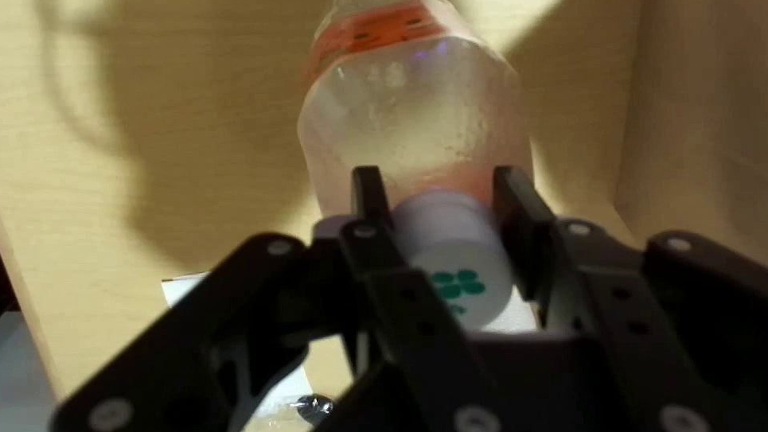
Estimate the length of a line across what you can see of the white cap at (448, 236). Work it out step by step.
Physical span ≈ 3.6 cm
Opposite edges: (415, 196), (506, 304)
Span in the image = √((506 - 415)² + (304 - 196)²) = 141 px
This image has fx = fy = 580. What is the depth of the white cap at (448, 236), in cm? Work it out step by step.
Distance = focal length × physical span / span in the image = 580 × 3.6 / 141 = 14.8 cm
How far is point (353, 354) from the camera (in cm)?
11.8
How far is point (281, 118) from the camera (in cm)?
45.5
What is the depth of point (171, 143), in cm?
47.2
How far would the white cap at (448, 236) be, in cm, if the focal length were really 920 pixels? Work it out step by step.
Distance = focal length × physical span / span in the image = 920 × 3.6 / 141 = 23.5 cm
